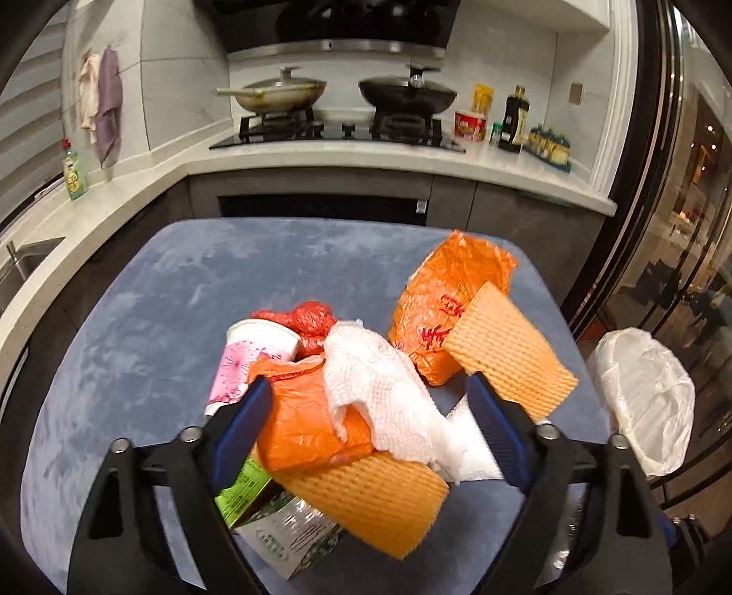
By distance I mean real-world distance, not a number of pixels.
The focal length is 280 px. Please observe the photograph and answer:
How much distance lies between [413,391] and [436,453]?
0.151 feet

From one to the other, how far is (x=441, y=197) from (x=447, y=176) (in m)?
0.063

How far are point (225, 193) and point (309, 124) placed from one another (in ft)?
1.368

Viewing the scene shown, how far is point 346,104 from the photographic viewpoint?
0.982m

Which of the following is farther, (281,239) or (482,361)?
(281,239)

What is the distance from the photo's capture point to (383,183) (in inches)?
26.34

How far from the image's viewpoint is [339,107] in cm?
99.4

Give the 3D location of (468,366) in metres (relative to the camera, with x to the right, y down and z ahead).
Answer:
(0.075, 0.051, 0.194)

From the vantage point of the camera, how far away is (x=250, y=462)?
149 mm

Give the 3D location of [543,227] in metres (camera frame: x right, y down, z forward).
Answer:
(0.534, -0.212, 0.714)

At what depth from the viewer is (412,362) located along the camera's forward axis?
0.243 m

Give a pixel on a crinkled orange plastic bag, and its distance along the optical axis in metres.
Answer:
[307, 430], 0.118 metres

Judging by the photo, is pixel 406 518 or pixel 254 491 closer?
pixel 406 518

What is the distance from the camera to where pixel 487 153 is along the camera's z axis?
75.4 cm

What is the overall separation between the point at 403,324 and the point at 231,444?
198 millimetres

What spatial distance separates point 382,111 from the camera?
0.754m

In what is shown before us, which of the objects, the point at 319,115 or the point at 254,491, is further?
the point at 319,115

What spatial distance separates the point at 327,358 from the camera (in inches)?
6.33
